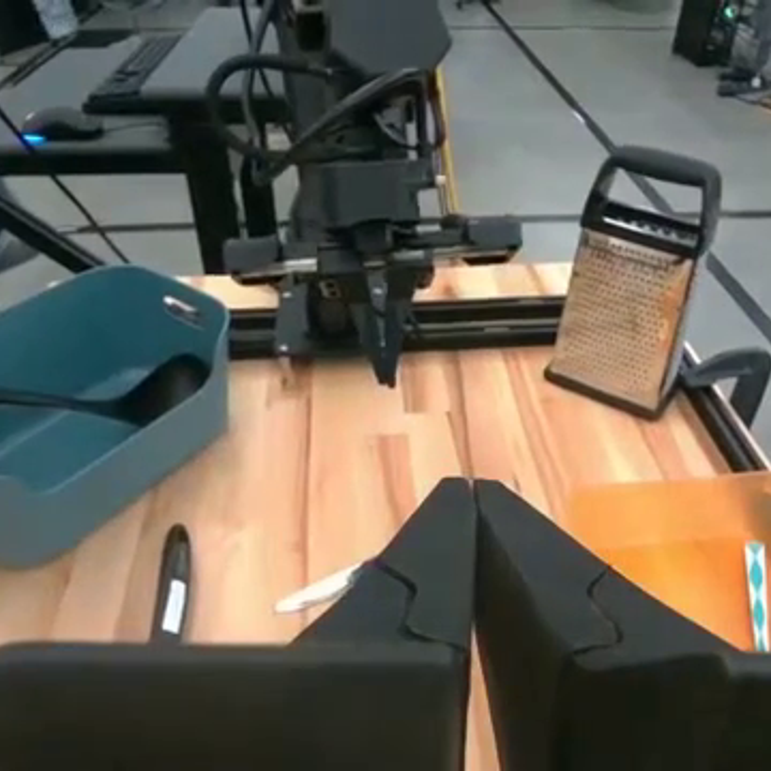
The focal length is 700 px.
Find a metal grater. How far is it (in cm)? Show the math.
Pixel: (641, 249)
Edge pixels: (602, 401), (665, 152)
Apparent size = √((665 − 602)² + (401 − 152)²) = 257 px
Physical size ≈ 24.7 cm
Depth = focal length × physical size / apparent size = 700 × 24.7 / 257 = 67.3 cm
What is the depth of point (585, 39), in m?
5.583
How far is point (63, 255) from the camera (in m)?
0.666
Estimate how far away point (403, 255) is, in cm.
42.6
